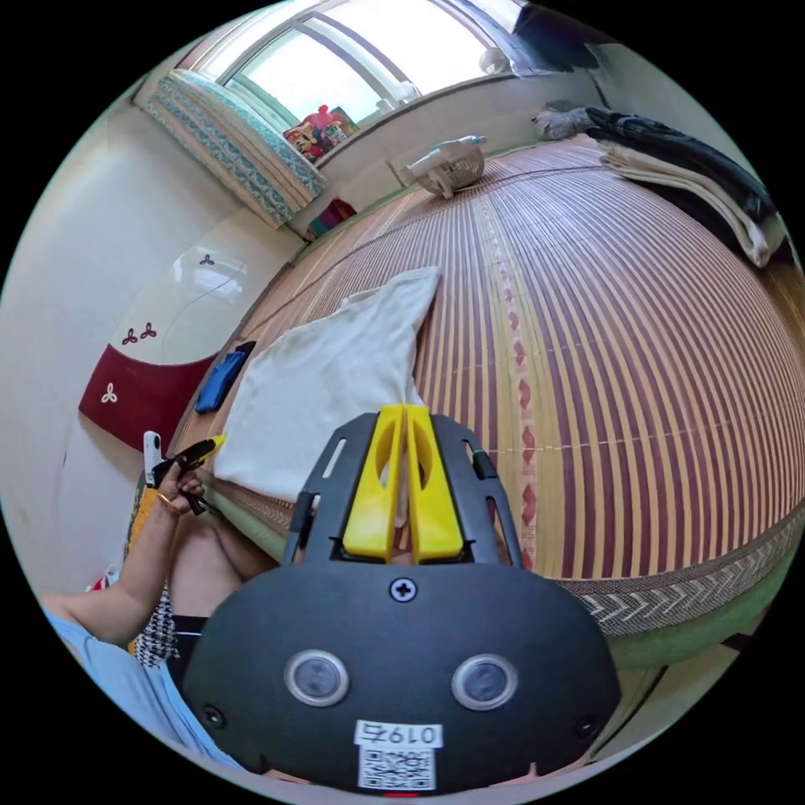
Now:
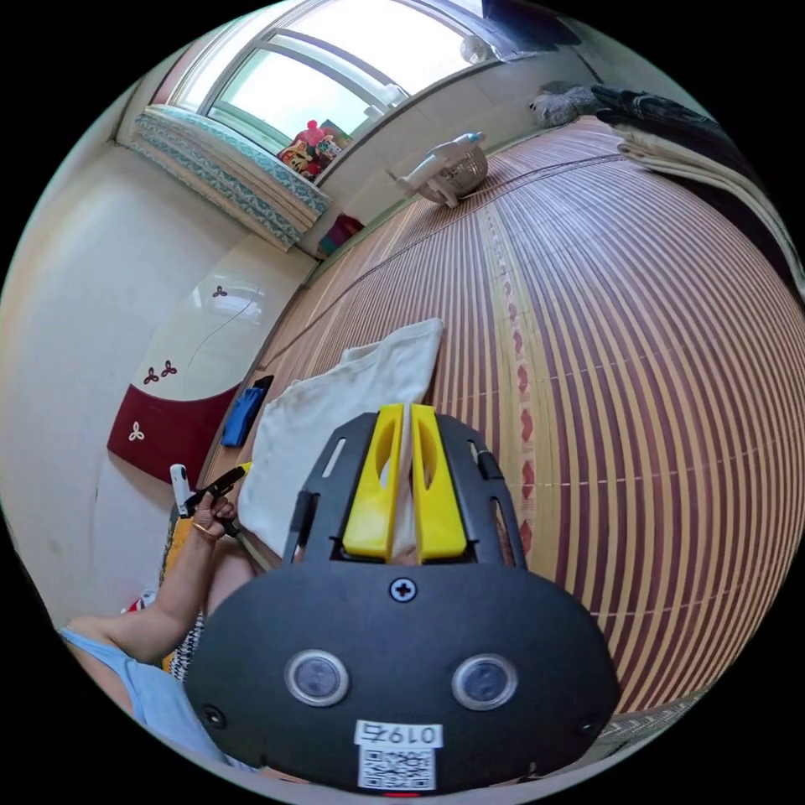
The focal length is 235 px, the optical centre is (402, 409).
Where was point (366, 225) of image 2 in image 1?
[358, 211]
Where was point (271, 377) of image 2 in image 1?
[253, 343]
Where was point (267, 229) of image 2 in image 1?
[260, 204]
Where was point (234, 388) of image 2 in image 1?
[211, 357]
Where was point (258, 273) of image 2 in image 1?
[247, 247]
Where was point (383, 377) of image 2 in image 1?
[385, 309]
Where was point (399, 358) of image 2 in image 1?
[402, 292]
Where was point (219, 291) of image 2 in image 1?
[206, 259]
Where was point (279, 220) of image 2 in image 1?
[275, 197]
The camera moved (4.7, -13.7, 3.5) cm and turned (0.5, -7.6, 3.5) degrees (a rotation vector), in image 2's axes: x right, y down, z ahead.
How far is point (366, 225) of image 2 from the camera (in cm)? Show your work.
Match in image 1: (358, 211)
Lens distortion: too large to triangulate
Depth ≈ 194.6 cm
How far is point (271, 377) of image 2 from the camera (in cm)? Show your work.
Match in image 1: (253, 343)
Lens distortion: too large to triangulate
Depth ≈ 122.2 cm
